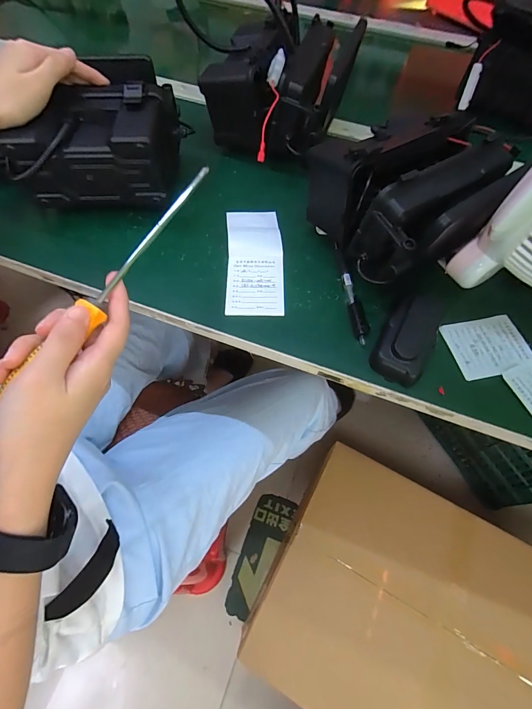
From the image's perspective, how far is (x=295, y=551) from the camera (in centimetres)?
68.0

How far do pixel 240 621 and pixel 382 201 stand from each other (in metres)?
0.935

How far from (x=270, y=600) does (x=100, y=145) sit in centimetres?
75.7

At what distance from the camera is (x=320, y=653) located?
59.0 centimetres

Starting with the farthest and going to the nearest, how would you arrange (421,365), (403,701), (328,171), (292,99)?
(403,701) > (292,99) > (328,171) > (421,365)

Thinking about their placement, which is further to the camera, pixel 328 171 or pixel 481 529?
pixel 481 529

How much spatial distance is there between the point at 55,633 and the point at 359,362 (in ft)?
1.242

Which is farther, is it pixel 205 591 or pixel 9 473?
pixel 205 591

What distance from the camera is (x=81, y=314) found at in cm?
23.6

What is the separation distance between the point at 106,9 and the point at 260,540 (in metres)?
1.445

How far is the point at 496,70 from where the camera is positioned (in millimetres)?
525

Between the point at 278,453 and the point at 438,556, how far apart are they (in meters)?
0.435

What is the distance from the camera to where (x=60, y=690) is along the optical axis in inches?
28.47

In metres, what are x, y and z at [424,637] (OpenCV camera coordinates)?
(0.284, 0.507, 0.613)

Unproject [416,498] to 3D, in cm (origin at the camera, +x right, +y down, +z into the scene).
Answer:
(32.1, 30.8, 72.9)

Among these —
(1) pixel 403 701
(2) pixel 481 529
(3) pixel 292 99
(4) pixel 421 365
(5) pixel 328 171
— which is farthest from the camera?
(2) pixel 481 529

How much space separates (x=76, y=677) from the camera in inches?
29.05

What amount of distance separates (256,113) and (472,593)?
2.914 feet

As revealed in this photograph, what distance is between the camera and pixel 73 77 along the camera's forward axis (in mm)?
388

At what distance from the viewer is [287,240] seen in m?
0.429

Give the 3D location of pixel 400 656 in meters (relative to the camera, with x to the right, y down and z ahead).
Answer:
(0.233, 0.525, 0.595)

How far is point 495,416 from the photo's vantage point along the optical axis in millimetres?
326

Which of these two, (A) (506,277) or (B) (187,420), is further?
(B) (187,420)
